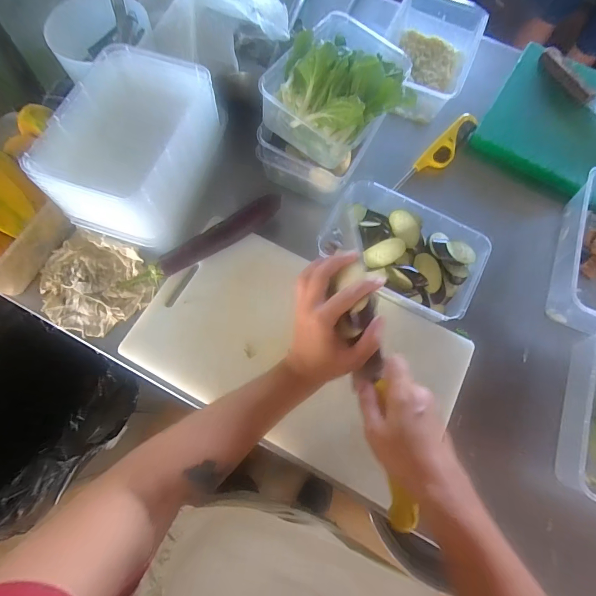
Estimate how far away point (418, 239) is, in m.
0.491
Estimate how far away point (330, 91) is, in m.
0.428
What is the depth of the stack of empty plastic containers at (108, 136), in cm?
49.2
